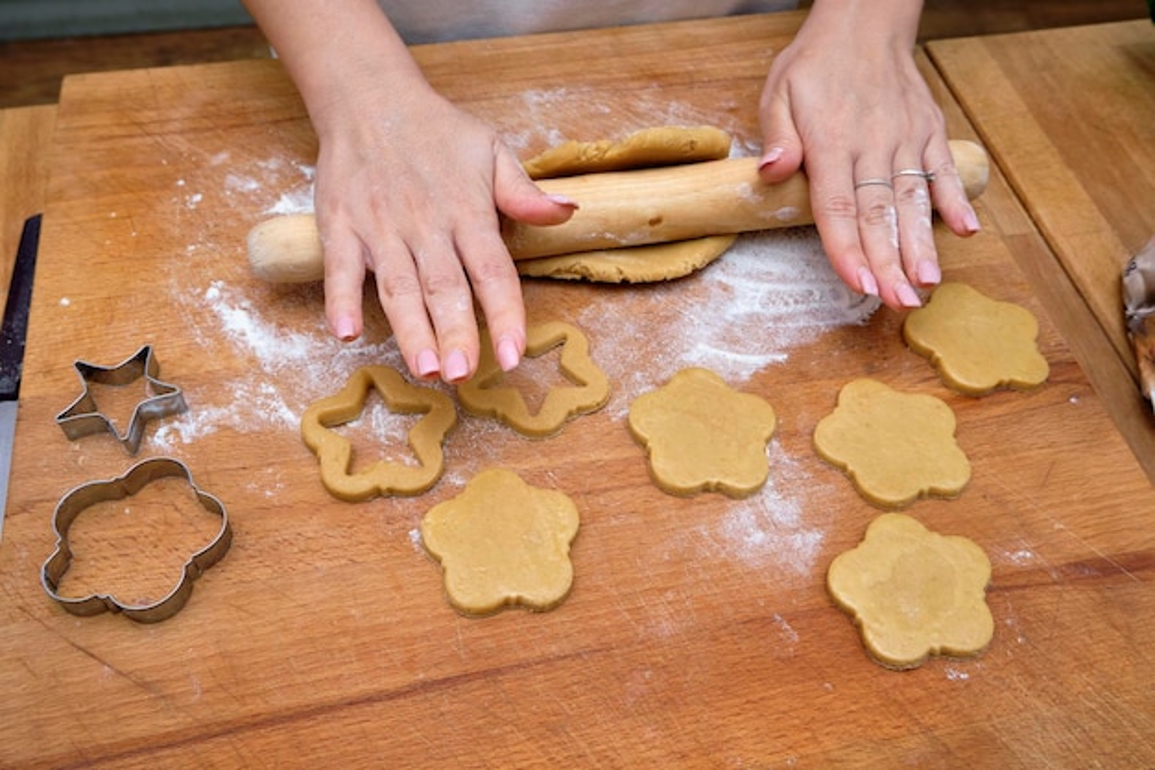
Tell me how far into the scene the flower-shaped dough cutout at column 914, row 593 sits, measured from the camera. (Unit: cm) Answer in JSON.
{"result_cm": 68.9}

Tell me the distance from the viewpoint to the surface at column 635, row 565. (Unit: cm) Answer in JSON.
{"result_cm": 69.7}

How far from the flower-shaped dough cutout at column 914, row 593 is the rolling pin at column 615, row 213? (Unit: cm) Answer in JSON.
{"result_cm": 23.9}

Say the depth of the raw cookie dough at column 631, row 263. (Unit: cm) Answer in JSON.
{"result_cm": 79.6}

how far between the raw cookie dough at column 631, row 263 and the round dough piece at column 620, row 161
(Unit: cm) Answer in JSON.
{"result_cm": 5.2}

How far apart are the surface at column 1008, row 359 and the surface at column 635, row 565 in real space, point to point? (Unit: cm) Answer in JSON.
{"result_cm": 22.1}

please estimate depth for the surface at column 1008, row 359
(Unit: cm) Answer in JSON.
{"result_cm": 76.7}

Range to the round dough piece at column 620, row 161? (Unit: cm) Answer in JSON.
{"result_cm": 79.4}

